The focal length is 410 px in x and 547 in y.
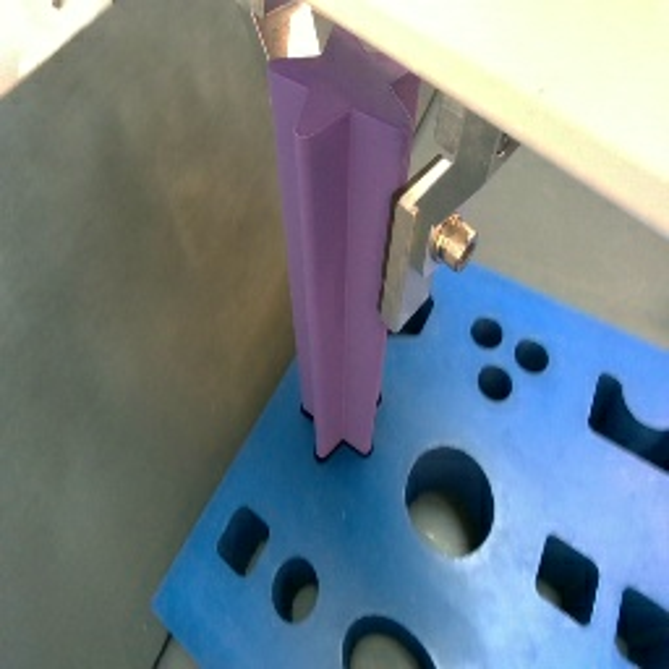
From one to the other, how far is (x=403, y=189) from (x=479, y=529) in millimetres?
170

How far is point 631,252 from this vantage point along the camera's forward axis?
32.3cm

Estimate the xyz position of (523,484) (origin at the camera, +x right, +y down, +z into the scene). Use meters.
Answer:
(0.099, 0.056, 0.204)

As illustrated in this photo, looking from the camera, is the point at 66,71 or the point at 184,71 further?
the point at 184,71

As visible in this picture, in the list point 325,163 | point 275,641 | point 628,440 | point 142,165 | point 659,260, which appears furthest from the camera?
point 659,260

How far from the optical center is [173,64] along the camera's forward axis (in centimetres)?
26.8

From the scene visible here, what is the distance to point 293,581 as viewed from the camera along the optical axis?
21.8 cm

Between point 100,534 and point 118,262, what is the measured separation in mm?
114

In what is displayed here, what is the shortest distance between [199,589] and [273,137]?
23.4cm

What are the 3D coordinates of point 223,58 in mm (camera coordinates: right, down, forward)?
(-74, -149, 290)

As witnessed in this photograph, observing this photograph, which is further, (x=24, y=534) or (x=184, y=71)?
(x=184, y=71)

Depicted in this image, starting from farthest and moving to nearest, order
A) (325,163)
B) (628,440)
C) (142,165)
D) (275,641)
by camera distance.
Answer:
(142,165) → (628,440) → (275,641) → (325,163)

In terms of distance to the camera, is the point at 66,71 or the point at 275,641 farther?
the point at 66,71

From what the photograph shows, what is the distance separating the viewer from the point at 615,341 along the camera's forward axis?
0.765 ft

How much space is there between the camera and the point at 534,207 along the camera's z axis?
14.02 inches

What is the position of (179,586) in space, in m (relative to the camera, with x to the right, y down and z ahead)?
(-0.073, 0.093, 0.202)

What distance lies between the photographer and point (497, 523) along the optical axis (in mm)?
197

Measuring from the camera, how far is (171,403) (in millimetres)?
247

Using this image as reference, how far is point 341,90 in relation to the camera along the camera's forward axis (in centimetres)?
11.7

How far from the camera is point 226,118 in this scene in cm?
28.6

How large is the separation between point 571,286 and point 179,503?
305 mm

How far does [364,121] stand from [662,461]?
9.23 inches

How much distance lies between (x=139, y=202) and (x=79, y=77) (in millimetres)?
61
